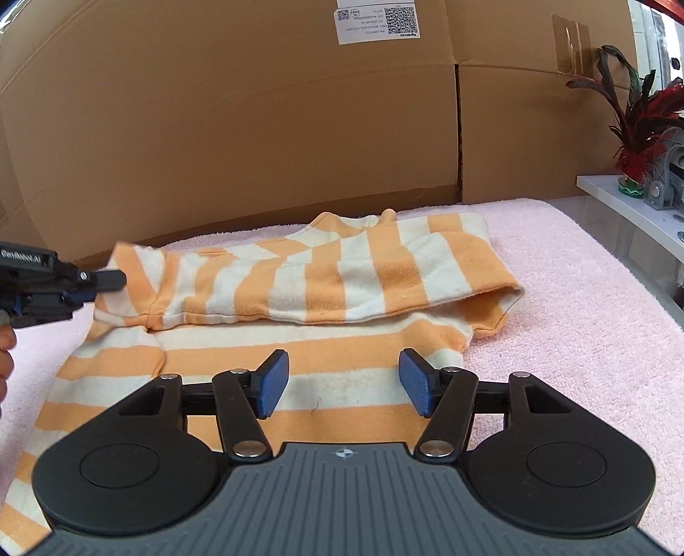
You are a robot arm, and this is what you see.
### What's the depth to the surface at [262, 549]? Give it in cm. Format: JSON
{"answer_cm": 3.3}

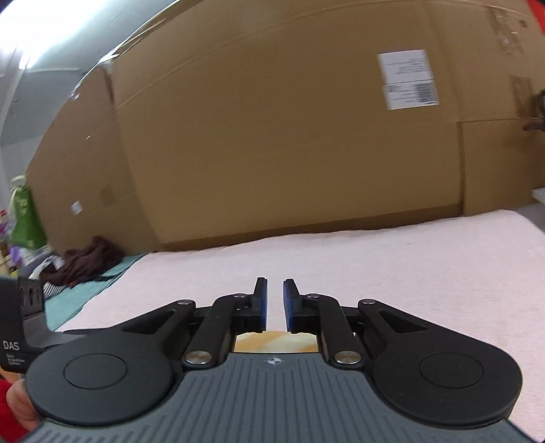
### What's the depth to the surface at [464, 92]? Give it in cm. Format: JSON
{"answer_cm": 23.5}

